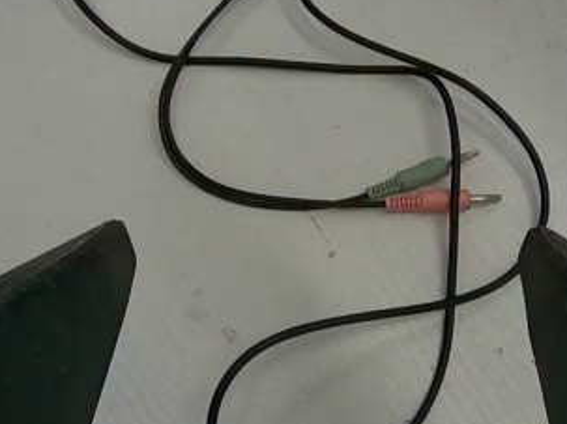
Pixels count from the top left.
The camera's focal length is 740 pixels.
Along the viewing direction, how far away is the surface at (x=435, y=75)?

Roughly 300mm.

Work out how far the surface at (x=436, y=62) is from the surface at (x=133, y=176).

I'd say 133mm.

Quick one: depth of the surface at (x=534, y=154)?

I'd estimate 286mm.

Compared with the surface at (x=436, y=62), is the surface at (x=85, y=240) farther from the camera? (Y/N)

N

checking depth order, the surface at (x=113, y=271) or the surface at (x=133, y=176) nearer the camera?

Going with the surface at (x=113, y=271).

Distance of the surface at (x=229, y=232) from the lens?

286mm, roughly.

